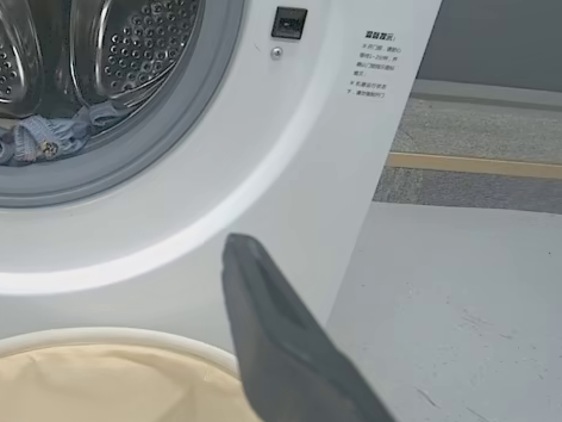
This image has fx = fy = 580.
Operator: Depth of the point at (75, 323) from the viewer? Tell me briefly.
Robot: The camera is 535 mm from the point at (75, 323).
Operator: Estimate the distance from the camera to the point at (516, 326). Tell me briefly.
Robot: That's 1137 mm.
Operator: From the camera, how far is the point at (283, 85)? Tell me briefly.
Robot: Maybe 487 mm.
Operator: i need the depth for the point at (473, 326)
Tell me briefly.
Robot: The depth is 1107 mm.
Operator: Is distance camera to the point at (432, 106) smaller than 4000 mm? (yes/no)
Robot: Yes.
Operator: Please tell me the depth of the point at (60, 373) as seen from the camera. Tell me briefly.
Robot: Roughly 518 mm from the viewpoint.
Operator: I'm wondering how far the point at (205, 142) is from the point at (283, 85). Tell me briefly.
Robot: About 79 mm.
